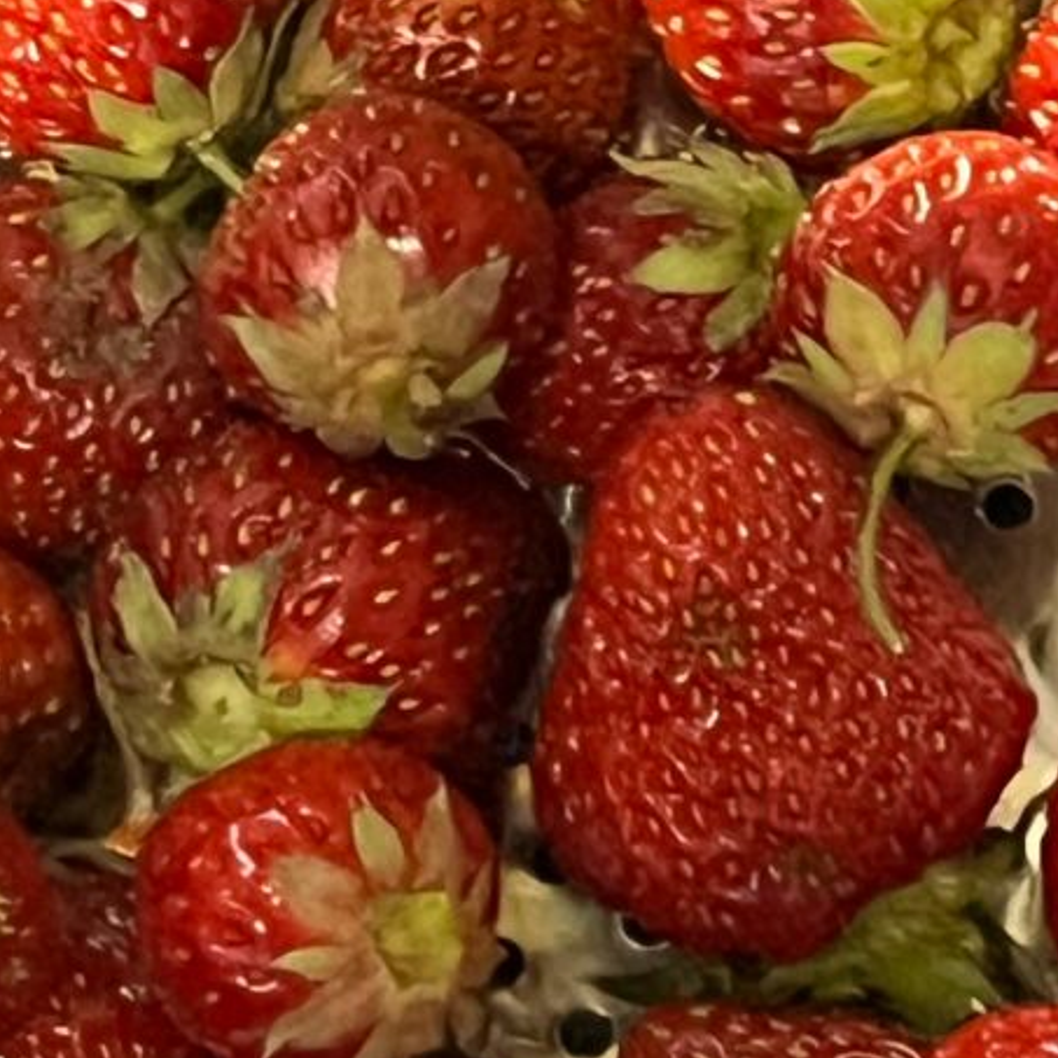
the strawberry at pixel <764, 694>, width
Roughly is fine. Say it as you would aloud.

three centimetres

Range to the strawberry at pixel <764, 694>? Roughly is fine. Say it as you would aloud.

thirty-five centimetres

